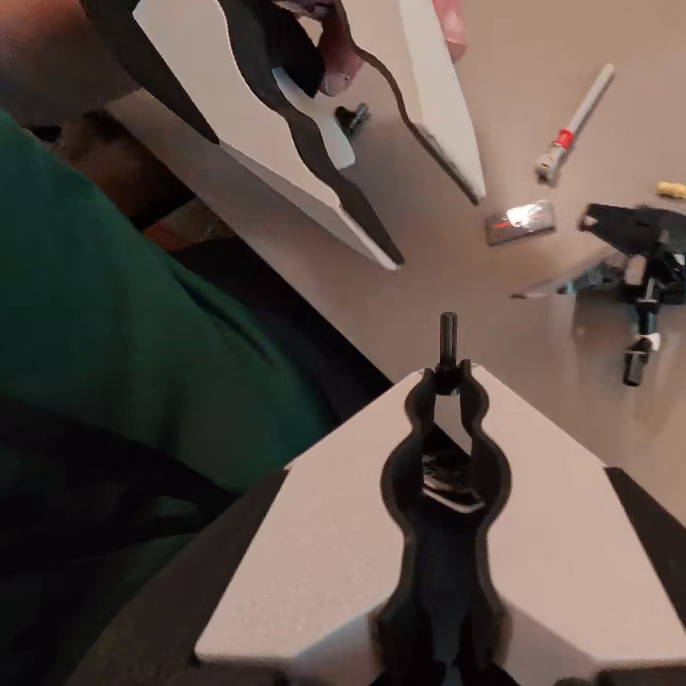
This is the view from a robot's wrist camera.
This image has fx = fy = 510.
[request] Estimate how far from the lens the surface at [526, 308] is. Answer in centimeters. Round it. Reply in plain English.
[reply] The surface at [526, 308] lies at roughly 23 centimeters from the camera.
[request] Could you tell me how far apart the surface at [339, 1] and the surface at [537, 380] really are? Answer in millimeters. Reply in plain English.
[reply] The surface at [339, 1] and the surface at [537, 380] sit about 153 millimeters from each other.
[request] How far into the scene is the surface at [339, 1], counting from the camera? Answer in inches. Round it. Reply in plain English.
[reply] The camera is separated from the surface at [339, 1] by 6 inches.
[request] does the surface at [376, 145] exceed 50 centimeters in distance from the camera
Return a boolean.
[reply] false
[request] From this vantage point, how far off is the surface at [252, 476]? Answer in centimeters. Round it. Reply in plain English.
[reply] The surface at [252, 476] is at a depth of 25 centimeters.
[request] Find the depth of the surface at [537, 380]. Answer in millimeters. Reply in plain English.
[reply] Along the camera's viewing axis, the surface at [537, 380] is 219 millimeters out.
